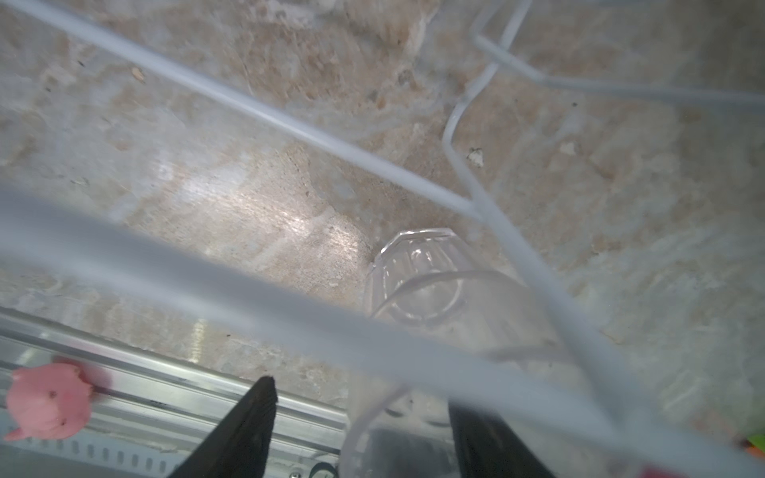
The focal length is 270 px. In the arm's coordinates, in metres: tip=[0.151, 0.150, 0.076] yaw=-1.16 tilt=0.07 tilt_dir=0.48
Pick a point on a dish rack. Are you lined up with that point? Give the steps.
Dish rack: at (49, 236)
Spot straight below the gripper: (360, 284)
Error right in the picture ≈ -0.166 m
Error up in the picture ≈ 0.029 m
Picture right, in the arm's axes = (cos(yaw), sin(yaw)) = (cos(-1.16), sin(-1.16)) = (0.399, -0.917)
Picture up, in the arm's axes = (-sin(yaw), cos(yaw)) = (0.917, 0.399)
Move = error right × picture right + error up × picture up = -0.166 × (0.399, -0.917) + 0.029 × (0.917, 0.399) = (-0.040, 0.164) m
New position = tip + move = (0.151, 0.150) + (-0.040, 0.164) = (0.111, 0.314) m
Length of the move = √((-0.040)² + 0.164²) = 0.169 m
Lined up (within 0.02 m)? 0.169 ≥ 0.02, so no
